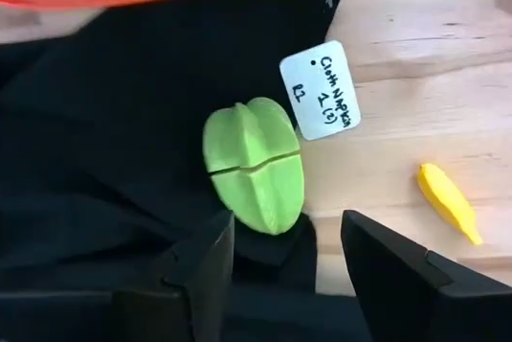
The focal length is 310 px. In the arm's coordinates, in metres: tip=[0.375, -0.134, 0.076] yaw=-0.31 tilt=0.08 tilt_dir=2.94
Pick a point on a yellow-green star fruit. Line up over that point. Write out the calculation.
Yellow-green star fruit: pixel (254, 177)
Spot straight below the gripper: (293, 173)
Offset right in the picture: about -0.020 m
Offset up in the picture: about -0.001 m
Picture right, in the arm's axes = (cos(yaw), sin(yaw)) = (cos(-0.31), sin(-0.31)) = (0.952, -0.305)
Picture up, in the arm's axes = (-sin(yaw), cos(yaw)) = (0.305, 0.952)
Move = offset right * picture right + offset up * picture up = -0.020 * (0.952, -0.305) + (-0.001) * (0.305, 0.952) = (-0.019, 0.005) m
Target = tip + move = (0.375, -0.134) + (-0.019, 0.005) = (0.356, -0.129) m
Distance to move = sqrt((-0.019)^2 + 0.005^2) = 0.01965 m
Lined up to begin with (within 0.02 m)? 0.01965 < 0.02, so yes
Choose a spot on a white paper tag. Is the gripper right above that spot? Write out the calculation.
White paper tag: pixel (320, 90)
Spot straight below the gripper: (293, 173)
Offset right in the picture: about 0.014 m
Offset up in the picture: about 0.038 m
Picture right, in the arm's axes = (cos(yaw), sin(yaw)) = (cos(-0.31), sin(-0.31)) = (0.952, -0.305)
Picture up, in the arm's axes = (-sin(yaw), cos(yaw)) = (0.305, 0.952)
Move = offset right * picture right + offset up * picture up = 0.014 * (0.952, -0.305) + 0.038 * (0.305, 0.952) = (0.025, 0.032) m
Target = tip + move = (0.375, -0.134) + (0.025, 0.032) = (0.400, -0.102) m
Distance to move = sqrt(0.025^2 + 0.032^2) = 0.041 m
Lined up (within 0.02 m)? 0.041 >= 0.02, so no
